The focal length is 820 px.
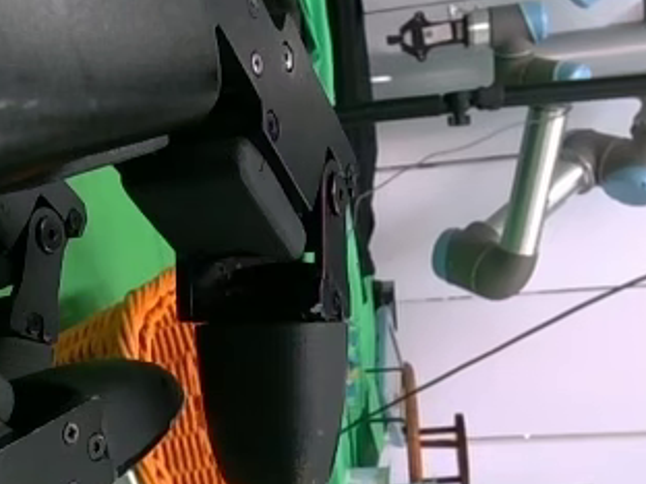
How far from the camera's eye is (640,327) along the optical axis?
2121 mm

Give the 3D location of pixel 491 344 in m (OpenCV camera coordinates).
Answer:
(0.446, 0.277, 2.208)

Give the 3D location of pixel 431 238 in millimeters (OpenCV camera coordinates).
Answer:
(274, -4, 2138)

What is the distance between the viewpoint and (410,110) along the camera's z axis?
93.7cm

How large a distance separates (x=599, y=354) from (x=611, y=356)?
0.099ft

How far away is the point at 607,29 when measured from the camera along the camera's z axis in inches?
68.94

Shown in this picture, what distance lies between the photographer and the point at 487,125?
204.5 centimetres

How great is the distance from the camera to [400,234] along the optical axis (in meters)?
2.140

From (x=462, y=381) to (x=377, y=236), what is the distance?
0.448m

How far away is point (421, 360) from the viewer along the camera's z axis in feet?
7.338

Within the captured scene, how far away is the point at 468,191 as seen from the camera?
209.3 centimetres

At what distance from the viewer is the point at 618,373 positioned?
6.967 ft

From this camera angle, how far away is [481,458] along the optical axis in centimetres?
218.7

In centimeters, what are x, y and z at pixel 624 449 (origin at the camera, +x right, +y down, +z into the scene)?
(78.0, 54.4, 214.5)

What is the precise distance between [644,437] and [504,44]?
115.4 centimetres

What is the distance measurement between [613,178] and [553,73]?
355 mm

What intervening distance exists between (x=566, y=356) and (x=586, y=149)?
58.5 cm

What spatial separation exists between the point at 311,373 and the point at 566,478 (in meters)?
2.246
